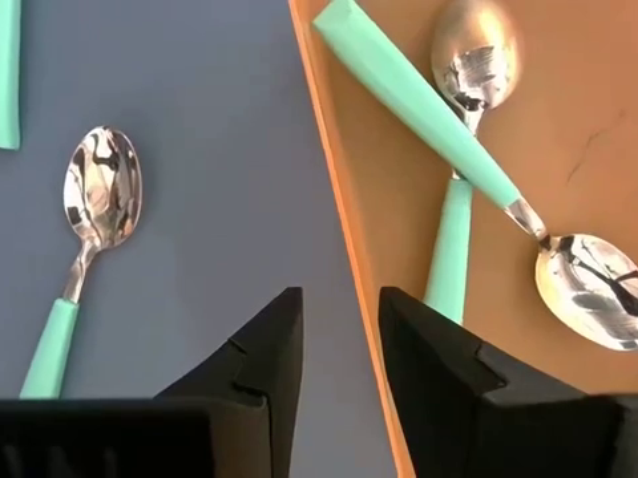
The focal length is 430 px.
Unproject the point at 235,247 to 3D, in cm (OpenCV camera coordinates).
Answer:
(-4.0, 0.4, 20.9)

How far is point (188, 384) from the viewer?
61 mm

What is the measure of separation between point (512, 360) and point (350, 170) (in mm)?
142

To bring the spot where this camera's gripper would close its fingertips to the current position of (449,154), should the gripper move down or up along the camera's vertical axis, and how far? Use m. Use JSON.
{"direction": "up", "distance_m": 0.054}

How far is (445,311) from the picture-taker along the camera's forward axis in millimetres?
195

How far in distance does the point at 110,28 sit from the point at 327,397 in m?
0.206

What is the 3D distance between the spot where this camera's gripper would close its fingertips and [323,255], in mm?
98

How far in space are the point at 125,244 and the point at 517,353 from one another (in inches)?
7.74

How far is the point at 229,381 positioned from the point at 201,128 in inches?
6.54

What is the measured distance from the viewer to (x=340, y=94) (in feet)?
0.652

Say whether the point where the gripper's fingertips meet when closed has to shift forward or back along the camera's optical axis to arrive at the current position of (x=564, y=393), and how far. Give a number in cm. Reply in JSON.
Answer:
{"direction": "back", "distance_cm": 4.8}

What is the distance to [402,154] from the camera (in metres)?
0.200

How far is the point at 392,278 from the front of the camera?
0.206 m

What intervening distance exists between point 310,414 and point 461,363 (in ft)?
0.533

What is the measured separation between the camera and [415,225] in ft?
0.666

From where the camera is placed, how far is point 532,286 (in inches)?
7.95

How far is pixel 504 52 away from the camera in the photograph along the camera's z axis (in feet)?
0.613

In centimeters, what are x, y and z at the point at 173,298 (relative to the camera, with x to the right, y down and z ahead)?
(-7.2, 2.9, 21.3)

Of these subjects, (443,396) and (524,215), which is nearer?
(443,396)

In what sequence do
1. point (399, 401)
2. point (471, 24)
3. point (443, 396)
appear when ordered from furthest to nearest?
point (471, 24) → point (399, 401) → point (443, 396)

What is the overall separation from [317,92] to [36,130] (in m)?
0.139

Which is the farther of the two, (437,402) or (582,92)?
(582,92)

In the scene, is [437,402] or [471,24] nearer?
[437,402]

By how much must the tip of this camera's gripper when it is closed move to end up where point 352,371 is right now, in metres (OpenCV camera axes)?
(0.008, 0.046, 0.102)

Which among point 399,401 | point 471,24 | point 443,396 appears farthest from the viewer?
point 471,24

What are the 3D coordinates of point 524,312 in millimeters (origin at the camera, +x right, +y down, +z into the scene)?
(96, 35, 204)

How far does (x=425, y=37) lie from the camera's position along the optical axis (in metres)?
0.194
